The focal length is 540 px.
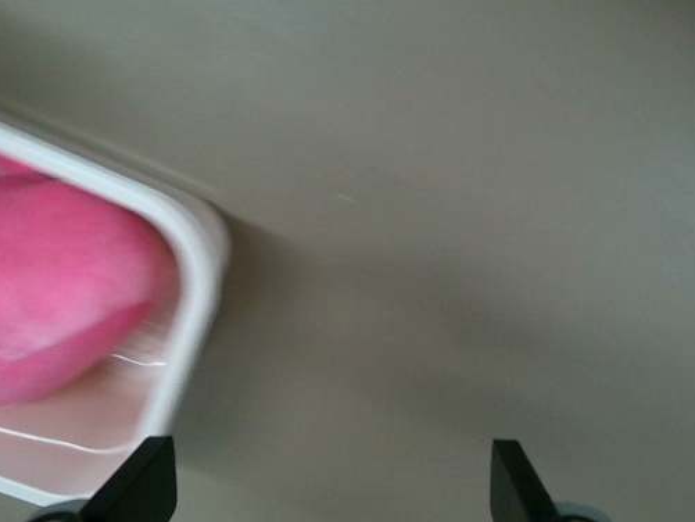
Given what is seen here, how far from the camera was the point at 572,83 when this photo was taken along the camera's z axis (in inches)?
16.95

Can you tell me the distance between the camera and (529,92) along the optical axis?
43.4 centimetres

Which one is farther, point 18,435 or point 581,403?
point 581,403

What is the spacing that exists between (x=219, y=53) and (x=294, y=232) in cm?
15.9

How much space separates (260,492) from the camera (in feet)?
1.729

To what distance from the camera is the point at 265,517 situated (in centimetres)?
53.3

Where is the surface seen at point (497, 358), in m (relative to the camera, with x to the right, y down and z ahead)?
(0.137, 0.089, 0.485)

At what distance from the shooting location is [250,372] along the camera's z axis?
0.500 metres

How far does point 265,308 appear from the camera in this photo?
486 millimetres

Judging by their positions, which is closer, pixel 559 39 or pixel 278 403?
pixel 559 39

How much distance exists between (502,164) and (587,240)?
3.99 inches

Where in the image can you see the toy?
[25, 283]

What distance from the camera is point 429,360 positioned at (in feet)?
1.603

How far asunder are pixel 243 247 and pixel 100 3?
227mm

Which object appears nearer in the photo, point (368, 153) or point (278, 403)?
point (368, 153)

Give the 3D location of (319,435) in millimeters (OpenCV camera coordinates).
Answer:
(-26, 165, 510)

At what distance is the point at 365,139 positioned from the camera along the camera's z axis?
450 millimetres

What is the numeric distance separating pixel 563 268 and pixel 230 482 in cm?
37.3
